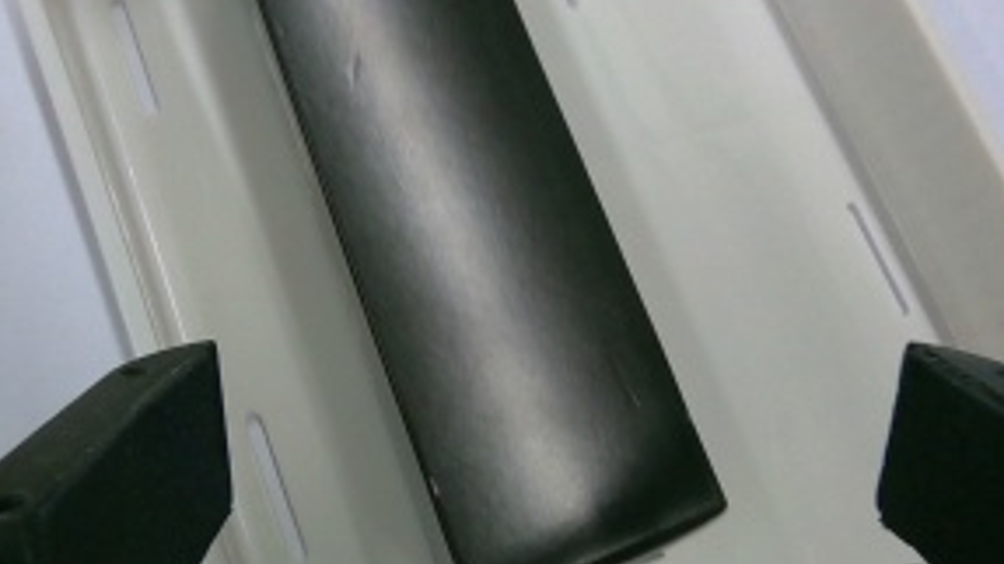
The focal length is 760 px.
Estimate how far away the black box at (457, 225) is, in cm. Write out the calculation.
True size ≈ 4.7 cm
Edges: (347, 265), (588, 180)
Size in the image = √((588 − 347)² + (265 − 180)²) = 256 px
Depth = focal length × true size ÷ size in the image = 760 × 4.7 ÷ 256 = 14.0 cm
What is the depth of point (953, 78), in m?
0.193
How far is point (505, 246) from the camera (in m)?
0.137
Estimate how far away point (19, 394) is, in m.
0.172
